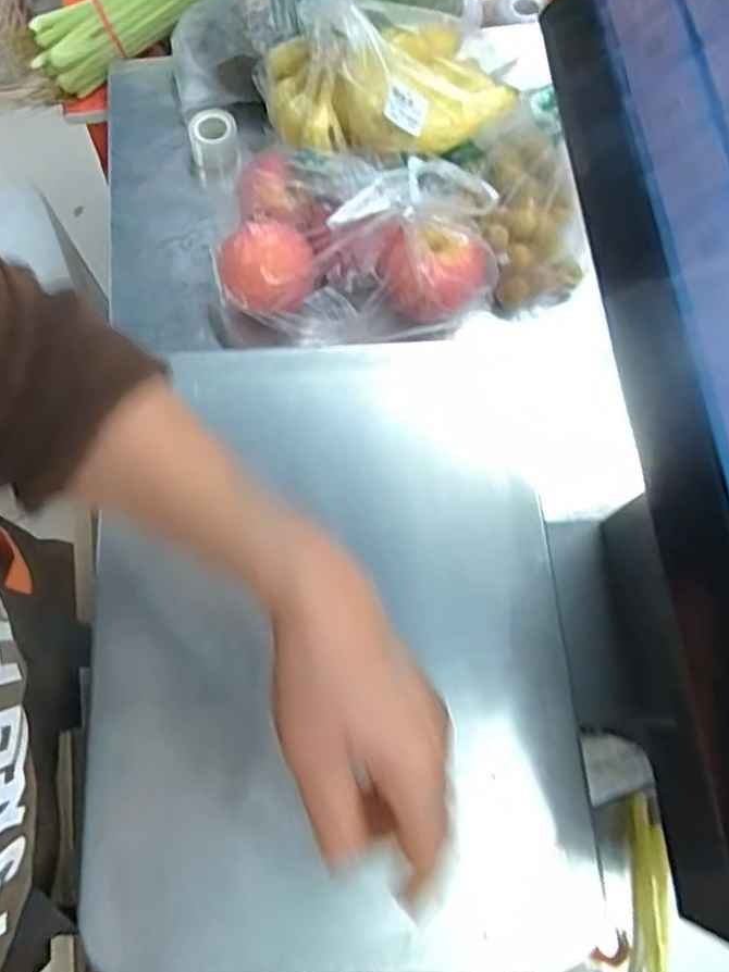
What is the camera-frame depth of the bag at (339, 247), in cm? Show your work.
Opposite edges: (214, 253), (494, 254)
Real size across the view ~ 22.2 cm
Size in the image = sqrt((494 - 214)**2 + (254 - 253)**2) = 280 px
Focal length ~ 740 px
Depth = focal length * real size / size in the image = 740 * 22.2 / 280 = 58.7 cm
